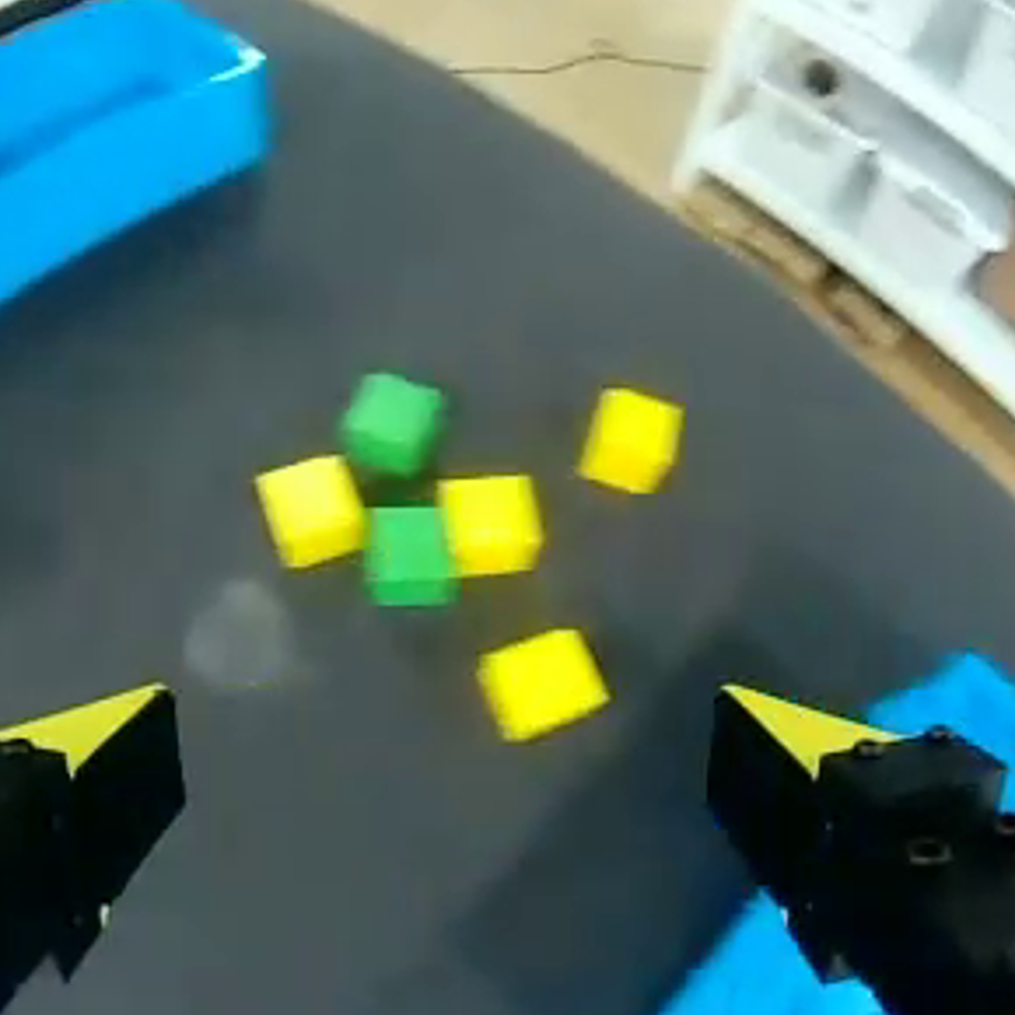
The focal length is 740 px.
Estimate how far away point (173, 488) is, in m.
0.305
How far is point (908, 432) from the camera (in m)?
0.371
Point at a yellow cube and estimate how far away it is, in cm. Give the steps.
Position in the image: (544, 684)
Edge pixels: (491, 703), (592, 663)
Span in pixels = √((592 - 491)² + (703 - 663)²) = 109 px
Physical span ≈ 3.9 cm
Depth = focal length · physical span / span in pixels = 740 · 3.9 / 109 = 26.5 cm
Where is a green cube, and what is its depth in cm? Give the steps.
Position in the image: (404, 554)
Edge pixels: (409, 509), (409, 607)
Span in pixels = 607 - 509 = 98 px
Physical span ≈ 3.8 cm
Depth = focal length · physical span / span in pixels = 740 · 3.8 / 98 = 28.7 cm
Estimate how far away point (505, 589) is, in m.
0.299
